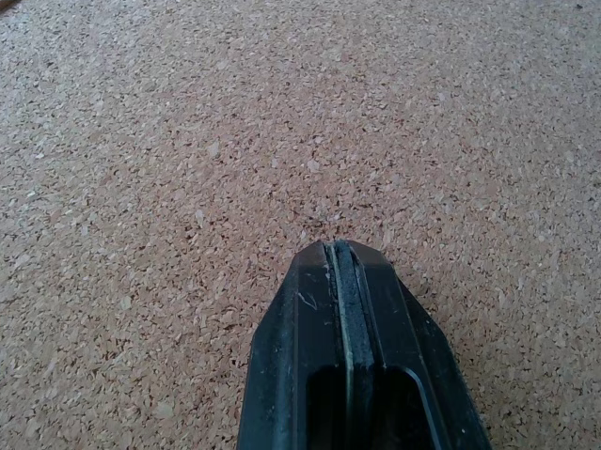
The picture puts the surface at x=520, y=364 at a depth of 9.7 cm.
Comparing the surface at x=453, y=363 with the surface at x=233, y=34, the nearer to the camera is the surface at x=453, y=363.
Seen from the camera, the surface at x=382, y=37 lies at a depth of 14.7 cm.
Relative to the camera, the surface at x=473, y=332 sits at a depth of 9.9 cm.
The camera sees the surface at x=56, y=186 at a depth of 11.4 cm.
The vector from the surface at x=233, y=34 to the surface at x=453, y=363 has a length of 13.9 cm.
